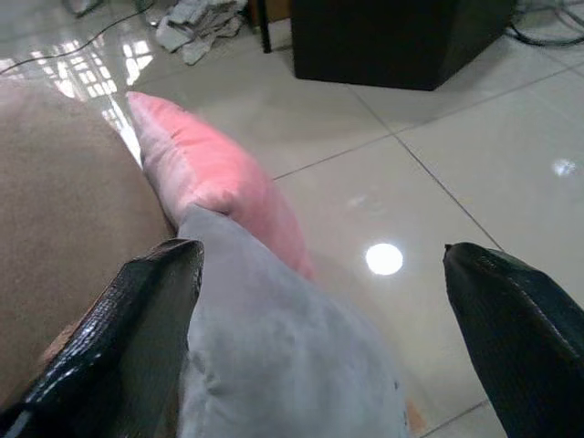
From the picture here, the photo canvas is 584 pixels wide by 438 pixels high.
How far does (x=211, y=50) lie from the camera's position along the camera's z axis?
1.185 m

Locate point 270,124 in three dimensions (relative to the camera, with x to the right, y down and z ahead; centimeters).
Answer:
(-5.9, -24.6, 94.5)

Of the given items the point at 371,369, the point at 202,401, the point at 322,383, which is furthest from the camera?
the point at 371,369

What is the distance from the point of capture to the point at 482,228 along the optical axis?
2.410 ft

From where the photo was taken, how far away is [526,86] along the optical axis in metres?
0.954

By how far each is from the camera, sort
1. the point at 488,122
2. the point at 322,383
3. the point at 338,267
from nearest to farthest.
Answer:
1. the point at 322,383
2. the point at 338,267
3. the point at 488,122

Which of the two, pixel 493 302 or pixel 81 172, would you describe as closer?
pixel 493 302

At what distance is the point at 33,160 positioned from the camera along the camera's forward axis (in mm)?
352

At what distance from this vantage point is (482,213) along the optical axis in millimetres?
755

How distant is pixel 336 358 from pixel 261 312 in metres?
0.094

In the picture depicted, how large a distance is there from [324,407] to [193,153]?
0.923ft

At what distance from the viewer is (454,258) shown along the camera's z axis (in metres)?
0.099

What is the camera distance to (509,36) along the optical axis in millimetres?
1088

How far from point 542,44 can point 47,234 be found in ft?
4.193

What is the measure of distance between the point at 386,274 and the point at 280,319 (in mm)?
431

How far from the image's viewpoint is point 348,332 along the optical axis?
1.244ft

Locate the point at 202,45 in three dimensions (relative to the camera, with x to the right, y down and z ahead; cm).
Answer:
(-29.0, -56.1, 118.5)

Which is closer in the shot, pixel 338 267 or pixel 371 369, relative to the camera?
pixel 371 369

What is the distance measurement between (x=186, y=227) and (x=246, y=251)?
62 millimetres

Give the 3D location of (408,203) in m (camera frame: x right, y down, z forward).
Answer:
(0.238, -0.041, 0.783)

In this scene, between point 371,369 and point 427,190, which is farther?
point 427,190

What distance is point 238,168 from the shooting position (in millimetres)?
400

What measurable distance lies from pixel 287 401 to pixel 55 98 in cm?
44.2
